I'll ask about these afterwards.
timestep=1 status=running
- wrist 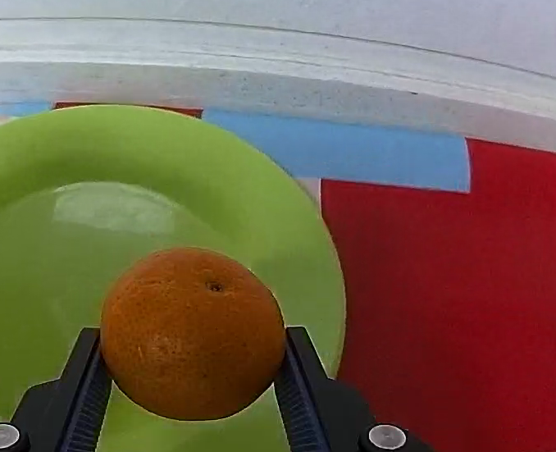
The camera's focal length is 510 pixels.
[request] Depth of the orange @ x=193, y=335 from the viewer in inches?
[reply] 3.9
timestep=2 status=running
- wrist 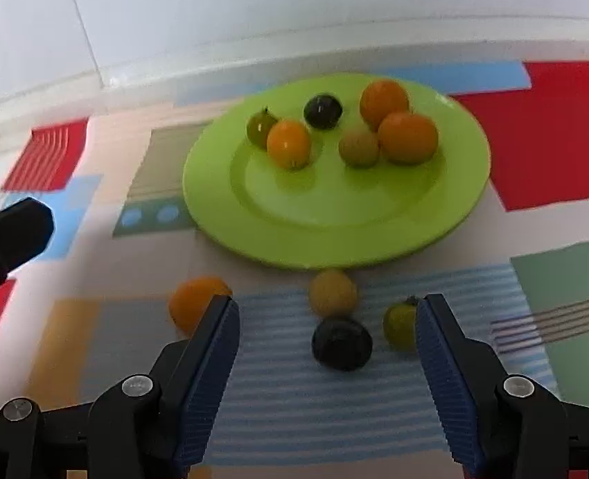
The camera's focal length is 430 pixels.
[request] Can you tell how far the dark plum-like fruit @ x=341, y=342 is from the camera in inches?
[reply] 7.4
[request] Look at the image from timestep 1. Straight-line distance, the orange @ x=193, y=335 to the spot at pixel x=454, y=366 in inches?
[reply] 6.2
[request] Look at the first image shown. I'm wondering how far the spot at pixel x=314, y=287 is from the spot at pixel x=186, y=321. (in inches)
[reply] 4.5
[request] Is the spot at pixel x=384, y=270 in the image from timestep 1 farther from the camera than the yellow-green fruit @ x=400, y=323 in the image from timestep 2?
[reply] yes
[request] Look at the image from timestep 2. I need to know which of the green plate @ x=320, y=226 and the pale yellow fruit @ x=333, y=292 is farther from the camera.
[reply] green plate
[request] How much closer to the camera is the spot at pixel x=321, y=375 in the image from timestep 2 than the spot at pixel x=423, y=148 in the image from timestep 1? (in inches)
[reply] 3.1
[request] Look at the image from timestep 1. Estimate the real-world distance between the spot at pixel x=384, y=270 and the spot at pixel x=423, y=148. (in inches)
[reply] 3.2
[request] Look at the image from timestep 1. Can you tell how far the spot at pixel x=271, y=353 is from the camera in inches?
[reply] 4.2
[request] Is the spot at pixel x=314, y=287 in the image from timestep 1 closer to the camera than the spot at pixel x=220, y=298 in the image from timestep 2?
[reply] no
